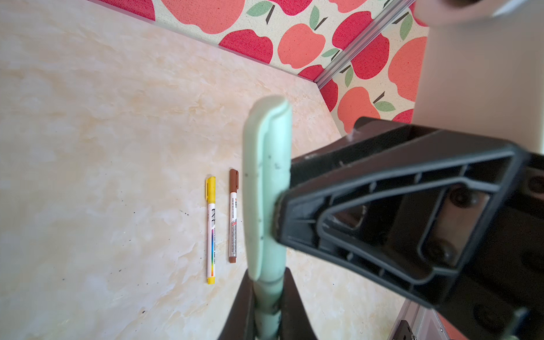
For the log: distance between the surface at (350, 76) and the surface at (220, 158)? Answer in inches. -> around 25.2 inches
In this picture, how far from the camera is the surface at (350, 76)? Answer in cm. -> around 74.5 centimetres
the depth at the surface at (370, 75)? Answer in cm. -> around 69.5 centimetres
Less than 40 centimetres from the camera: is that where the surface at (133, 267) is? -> yes
